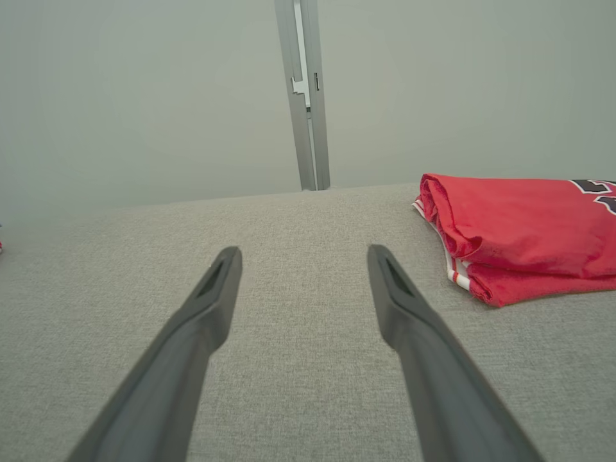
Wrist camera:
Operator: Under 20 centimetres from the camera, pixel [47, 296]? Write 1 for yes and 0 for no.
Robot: 0
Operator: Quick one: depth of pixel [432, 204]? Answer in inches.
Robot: 13.9
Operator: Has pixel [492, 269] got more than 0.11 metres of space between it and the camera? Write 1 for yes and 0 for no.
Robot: 1
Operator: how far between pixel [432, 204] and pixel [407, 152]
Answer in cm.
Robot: 42.9
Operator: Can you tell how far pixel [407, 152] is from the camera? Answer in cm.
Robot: 74.3
